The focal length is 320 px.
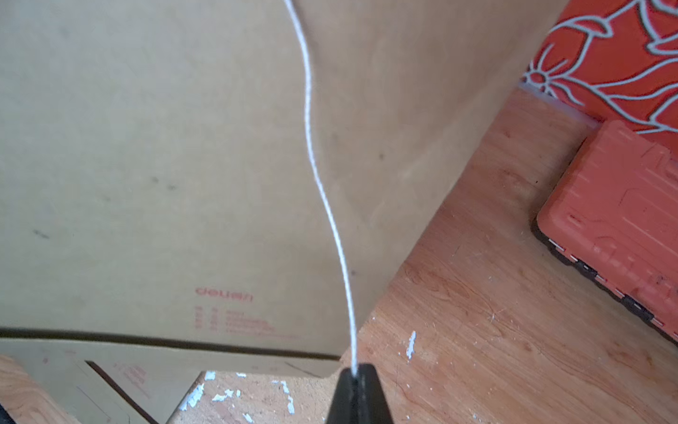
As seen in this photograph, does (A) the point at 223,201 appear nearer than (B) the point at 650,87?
Yes

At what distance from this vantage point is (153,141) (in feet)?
0.304

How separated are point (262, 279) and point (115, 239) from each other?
0.052m

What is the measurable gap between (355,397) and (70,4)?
107 millimetres

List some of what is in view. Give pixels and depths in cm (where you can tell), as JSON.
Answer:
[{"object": "bag", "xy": [110, 148], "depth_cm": 9.3}, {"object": "thin white string", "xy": [308, 97]}]

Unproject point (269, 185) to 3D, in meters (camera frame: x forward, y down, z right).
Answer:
(0.105, -0.008, -0.022)

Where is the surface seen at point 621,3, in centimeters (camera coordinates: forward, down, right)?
(37.7, -24.9, 36.2)

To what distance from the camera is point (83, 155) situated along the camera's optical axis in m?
0.094

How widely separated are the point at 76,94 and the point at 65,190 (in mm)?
31

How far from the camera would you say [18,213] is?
0.104 meters

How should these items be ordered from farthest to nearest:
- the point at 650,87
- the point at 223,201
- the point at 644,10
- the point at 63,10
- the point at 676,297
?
the point at 650,87
the point at 644,10
the point at 676,297
the point at 223,201
the point at 63,10

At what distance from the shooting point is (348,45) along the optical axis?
0.080 meters

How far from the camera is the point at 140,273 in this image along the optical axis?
4.92 inches

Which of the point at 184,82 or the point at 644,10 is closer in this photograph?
the point at 184,82

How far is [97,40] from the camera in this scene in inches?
3.00

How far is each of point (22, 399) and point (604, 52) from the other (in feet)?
2.672

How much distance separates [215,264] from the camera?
0.411 feet

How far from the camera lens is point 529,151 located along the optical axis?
456 millimetres
